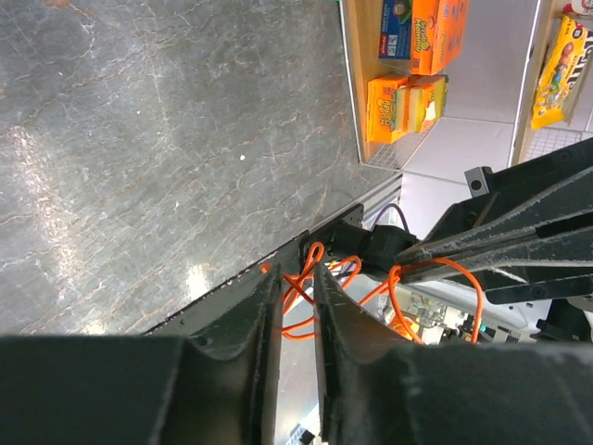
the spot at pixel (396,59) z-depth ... 586 mm
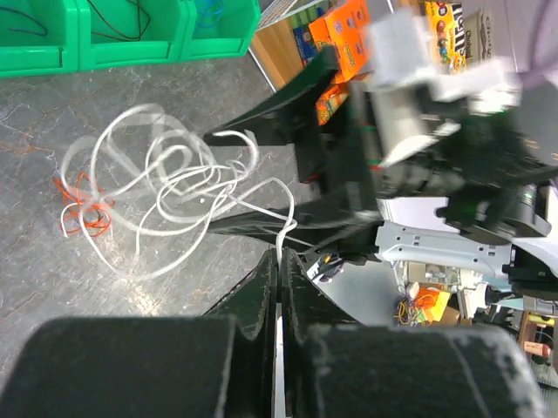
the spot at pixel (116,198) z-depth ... 412 mm
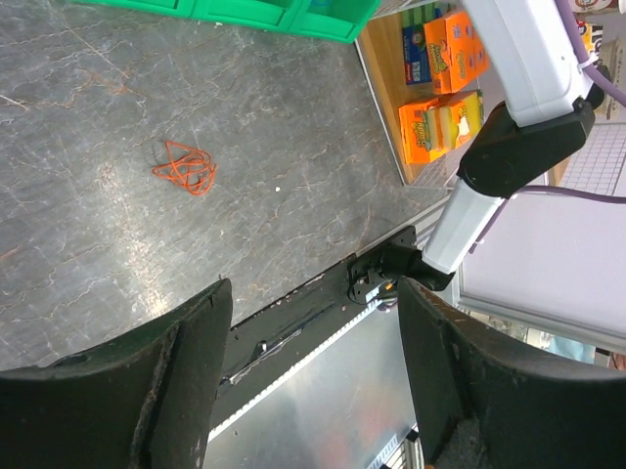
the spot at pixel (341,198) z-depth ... 608 mm
